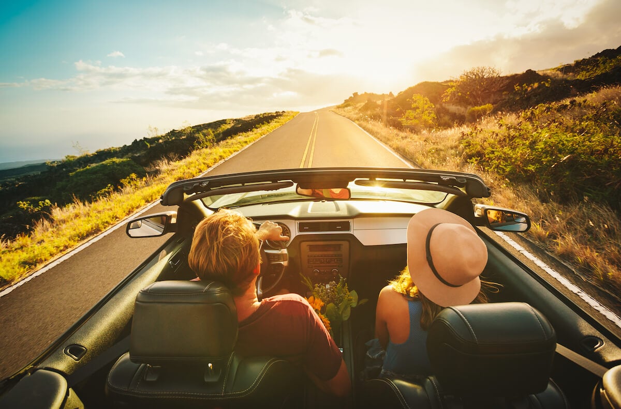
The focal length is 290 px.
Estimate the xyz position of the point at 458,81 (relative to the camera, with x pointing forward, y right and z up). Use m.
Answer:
(29.17, 14.64, 12.20)

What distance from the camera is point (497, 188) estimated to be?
8.03m

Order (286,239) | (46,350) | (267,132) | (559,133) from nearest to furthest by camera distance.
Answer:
(46,350), (286,239), (559,133), (267,132)

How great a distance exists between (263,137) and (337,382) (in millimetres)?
23755

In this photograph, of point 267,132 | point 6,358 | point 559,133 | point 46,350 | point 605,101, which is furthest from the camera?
point 267,132

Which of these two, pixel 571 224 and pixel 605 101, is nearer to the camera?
pixel 571 224

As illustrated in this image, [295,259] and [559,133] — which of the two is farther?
[559,133]

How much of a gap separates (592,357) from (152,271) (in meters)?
3.01

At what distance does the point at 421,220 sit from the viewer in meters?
1.82

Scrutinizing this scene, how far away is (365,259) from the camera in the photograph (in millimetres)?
3379

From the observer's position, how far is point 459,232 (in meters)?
1.60

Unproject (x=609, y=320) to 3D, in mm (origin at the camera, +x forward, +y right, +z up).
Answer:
(3369, 3419, -1332)

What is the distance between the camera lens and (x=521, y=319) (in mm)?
1117

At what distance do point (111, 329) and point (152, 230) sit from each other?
3.14 feet

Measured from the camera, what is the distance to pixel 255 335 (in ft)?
5.20

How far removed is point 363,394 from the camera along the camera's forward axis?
188 centimetres

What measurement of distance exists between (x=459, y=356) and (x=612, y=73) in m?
26.6

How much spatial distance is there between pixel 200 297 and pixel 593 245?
627 centimetres

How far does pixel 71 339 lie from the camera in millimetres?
1840

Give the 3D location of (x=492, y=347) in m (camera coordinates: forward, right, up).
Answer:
(1.05, 0.65, -0.51)

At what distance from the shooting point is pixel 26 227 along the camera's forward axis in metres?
10.1

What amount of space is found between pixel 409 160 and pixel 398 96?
36.6 metres

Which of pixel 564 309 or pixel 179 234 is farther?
pixel 179 234
